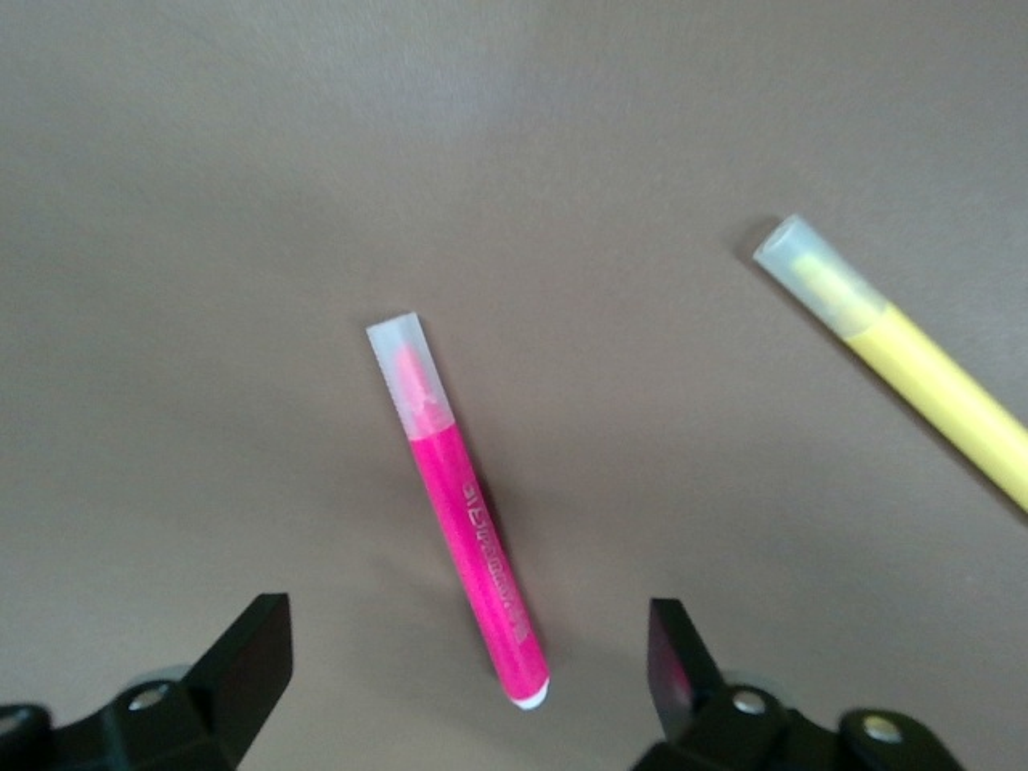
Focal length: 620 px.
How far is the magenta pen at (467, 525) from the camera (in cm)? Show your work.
True size ≈ 13.0 cm
Opposite edges: (390, 320), (535, 706)
Size in the image = √((535 - 390)² + (706 - 320)²) = 412 px
Depth = focal length · true size / size in the image = 620 · 13.0 / 412 = 19.6 cm
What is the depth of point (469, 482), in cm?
18.7
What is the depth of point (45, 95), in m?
0.180
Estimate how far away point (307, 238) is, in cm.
18.3
